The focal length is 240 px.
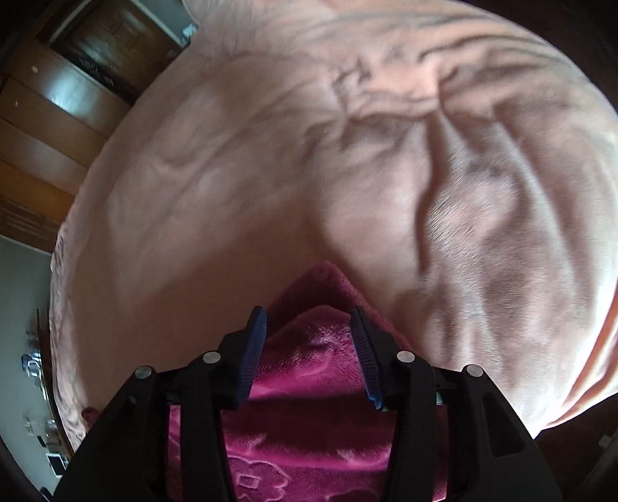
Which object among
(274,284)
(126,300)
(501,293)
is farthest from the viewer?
(126,300)

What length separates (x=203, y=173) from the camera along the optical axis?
0.276 m

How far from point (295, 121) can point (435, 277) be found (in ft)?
0.745

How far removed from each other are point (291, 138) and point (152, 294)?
0.847 feet

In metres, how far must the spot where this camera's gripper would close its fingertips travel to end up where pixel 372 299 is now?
0.066

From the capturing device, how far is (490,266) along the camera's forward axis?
5.89 inches

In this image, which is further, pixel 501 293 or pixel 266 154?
pixel 266 154

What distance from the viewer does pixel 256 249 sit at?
0.223m

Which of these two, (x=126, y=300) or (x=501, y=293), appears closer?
(x=501, y=293)

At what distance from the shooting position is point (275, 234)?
220 mm

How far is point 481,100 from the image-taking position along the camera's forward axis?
18.2cm

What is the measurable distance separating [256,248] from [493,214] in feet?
0.727

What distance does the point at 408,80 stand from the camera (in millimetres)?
226

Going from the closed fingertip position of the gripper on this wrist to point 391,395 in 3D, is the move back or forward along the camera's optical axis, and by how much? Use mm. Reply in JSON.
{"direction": "back", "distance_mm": 67}

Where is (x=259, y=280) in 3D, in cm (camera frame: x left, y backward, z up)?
(4.2, -21.3, -2.3)

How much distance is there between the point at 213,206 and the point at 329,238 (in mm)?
144

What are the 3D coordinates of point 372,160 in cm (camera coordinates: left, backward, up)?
(-6.3, -21.0, 9.0)

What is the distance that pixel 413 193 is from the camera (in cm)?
18.8

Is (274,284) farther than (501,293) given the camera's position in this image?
Yes

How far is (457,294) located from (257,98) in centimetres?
34.0

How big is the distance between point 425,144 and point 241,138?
217mm

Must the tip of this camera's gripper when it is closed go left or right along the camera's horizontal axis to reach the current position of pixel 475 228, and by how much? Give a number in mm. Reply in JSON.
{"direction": "right", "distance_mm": 139}

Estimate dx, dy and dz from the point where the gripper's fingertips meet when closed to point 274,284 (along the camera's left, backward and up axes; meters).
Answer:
(0.029, -0.077, 0.011)

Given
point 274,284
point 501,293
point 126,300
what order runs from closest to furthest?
point 501,293
point 274,284
point 126,300

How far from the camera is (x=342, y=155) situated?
222 mm

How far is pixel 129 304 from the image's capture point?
28.0 cm

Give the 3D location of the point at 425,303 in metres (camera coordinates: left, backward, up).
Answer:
(-0.088, -0.160, -0.036)
